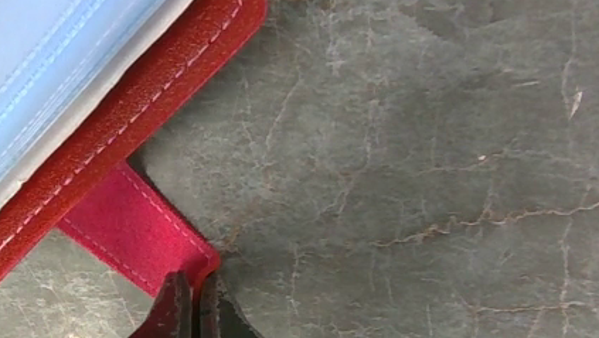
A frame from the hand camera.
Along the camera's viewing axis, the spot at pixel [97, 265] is 151 mm out.
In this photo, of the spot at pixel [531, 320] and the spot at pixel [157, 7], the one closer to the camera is the spot at pixel [157, 7].
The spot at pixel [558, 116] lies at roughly 131 mm from the camera.
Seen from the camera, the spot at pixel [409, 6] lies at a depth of 126 mm.
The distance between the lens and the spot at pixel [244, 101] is 135 mm.
